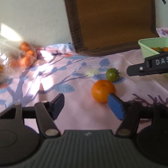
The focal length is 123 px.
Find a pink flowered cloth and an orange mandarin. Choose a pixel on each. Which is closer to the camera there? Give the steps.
Pink flowered cloth: pixel (78, 69), depth ≈ 29.9 cm
Orange mandarin: pixel (102, 90), depth ≈ 19.2 cm
Comparison: 19.2 < 29.9
Closer to the camera: orange mandarin
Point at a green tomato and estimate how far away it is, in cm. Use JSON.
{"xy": [112, 74], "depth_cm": 23.3}
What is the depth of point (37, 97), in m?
0.204
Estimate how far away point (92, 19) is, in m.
0.398
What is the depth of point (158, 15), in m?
0.494
